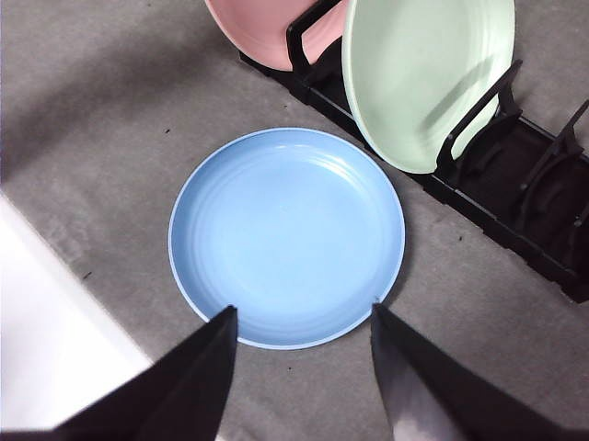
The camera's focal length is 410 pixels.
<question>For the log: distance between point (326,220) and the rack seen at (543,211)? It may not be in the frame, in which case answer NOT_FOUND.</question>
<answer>18.8cm</answer>
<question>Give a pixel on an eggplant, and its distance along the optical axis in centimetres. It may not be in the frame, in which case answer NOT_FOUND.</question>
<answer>NOT_FOUND</answer>
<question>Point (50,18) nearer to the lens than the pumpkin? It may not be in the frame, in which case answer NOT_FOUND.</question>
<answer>NOT_FOUND</answer>
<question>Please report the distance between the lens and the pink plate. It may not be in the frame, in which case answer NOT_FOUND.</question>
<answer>40.4cm</answer>
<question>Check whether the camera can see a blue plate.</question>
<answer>yes</answer>
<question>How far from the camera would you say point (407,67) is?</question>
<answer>35.1cm</answer>
